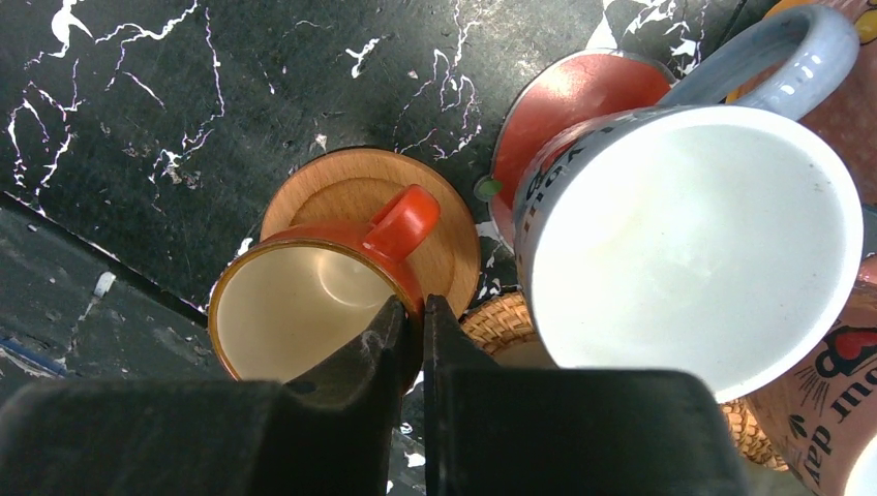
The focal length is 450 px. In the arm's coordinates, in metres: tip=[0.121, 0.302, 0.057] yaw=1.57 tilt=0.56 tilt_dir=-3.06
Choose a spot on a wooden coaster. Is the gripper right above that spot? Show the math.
Wooden coaster: at (342, 186)
Spot straight below the gripper: (423, 267)
Gap right in the image ≈ -0.031 m
Gap up in the image ≈ 0.033 m
Image right, in the arm's axes = (cos(yaw), sin(yaw)) = (cos(1.57), sin(1.57)) = (0.001, 1.000)
Image up, in the arm's axes = (-sin(yaw), cos(yaw)) = (-1.000, 0.001)
Move = gap right · image right + gap up · image up = -0.031 · (0.001, 1.000) + 0.033 · (-1.000, 0.001) = (-0.033, -0.031) m
Goal = tip + move = (0.121, 0.302) + (-0.033, -0.031) = (0.088, 0.271) m
Distance to move = √((-0.033)² + (-0.031)²) = 0.045 m
Lined up (within 0.02 m)? 0.045 ≥ 0.02, so no
